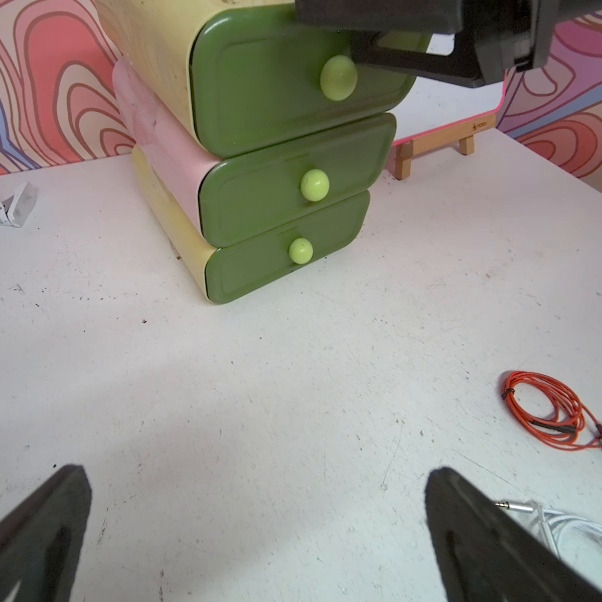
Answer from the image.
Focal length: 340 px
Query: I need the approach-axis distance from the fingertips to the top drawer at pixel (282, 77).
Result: Approx. 18 centimetres.
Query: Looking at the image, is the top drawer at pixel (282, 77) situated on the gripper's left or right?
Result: That's right.
